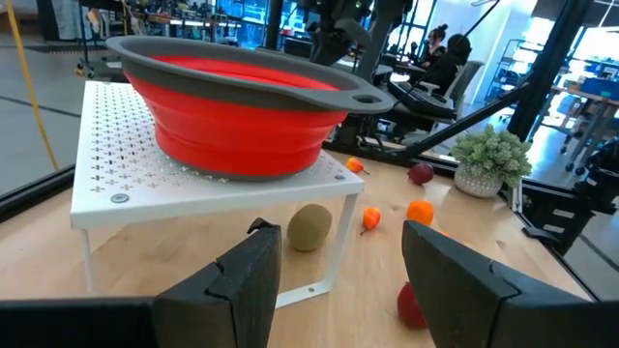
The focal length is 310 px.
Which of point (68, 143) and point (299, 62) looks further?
point (68, 143)

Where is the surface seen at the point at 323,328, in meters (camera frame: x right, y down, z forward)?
(0.011, 0.144, 0.296)

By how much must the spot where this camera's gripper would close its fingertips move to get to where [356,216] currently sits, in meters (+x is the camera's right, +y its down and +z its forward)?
(0.061, 0.043, 0.390)

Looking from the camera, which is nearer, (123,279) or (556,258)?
(123,279)

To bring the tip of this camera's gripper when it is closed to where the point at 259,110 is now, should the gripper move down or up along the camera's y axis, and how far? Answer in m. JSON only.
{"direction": "up", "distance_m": 0.058}

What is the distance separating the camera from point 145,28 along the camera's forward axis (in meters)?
4.351

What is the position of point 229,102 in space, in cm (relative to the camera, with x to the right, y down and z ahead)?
(-4.7, -4.2, 17.7)

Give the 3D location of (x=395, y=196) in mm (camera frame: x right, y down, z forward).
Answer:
(157, 37, 590)

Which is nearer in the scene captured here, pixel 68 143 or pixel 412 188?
pixel 412 188

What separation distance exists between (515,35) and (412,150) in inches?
175.29

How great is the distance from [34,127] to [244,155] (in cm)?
312.1

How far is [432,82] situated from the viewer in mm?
3453

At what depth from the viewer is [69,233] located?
343 mm

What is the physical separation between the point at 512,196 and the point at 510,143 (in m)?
0.124

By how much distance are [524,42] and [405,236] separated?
16.671 ft

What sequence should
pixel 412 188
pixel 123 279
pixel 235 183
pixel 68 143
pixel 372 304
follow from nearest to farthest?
pixel 235 183
pixel 123 279
pixel 372 304
pixel 412 188
pixel 68 143

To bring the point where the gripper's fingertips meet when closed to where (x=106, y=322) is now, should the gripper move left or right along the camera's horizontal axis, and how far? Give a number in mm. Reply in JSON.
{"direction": "left", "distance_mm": 34}

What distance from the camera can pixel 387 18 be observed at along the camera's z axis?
678 millimetres

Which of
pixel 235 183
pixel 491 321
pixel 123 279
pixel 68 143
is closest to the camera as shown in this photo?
pixel 491 321

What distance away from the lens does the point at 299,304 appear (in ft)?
1.035

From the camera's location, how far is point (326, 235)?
400 millimetres

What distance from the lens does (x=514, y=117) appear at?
2.228 ft

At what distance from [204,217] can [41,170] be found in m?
2.180

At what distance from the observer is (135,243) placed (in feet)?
1.146

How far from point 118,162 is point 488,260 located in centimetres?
24.2

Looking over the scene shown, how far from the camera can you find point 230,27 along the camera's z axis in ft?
17.318

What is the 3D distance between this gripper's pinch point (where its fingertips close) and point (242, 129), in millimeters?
111
